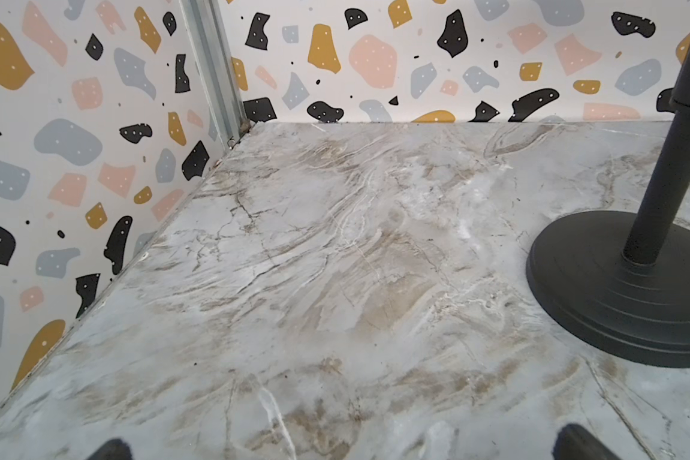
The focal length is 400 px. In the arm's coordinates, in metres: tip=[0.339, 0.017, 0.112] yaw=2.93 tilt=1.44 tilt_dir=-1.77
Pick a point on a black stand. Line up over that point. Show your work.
Black stand: at (633, 282)
Spot straight below the gripper: below the picture
Gap right in the picture ≈ 0.166 m
Gap up in the picture ≈ 0.124 m
Picture right, in the arm's axes = (cos(yaw), sin(yaw)) = (cos(2.93), sin(2.93)) = (-0.978, 0.210)
Picture up, in the arm's axes = (-sin(yaw), cos(yaw)) = (-0.210, -0.978)
Move = gap right · picture right + gap up · picture up = 0.166 · (-0.978, 0.210) + 0.124 · (-0.210, -0.978) = (-0.188, -0.086) m
New position = tip + move = (0.339, 0.017) + (-0.188, -0.086) = (0.151, -0.069) m
Distance to move = √((-0.188)² + (-0.086)²) = 0.207 m
Lined up before moving (within 0.02 m)? 0.207 ≥ 0.02, so no
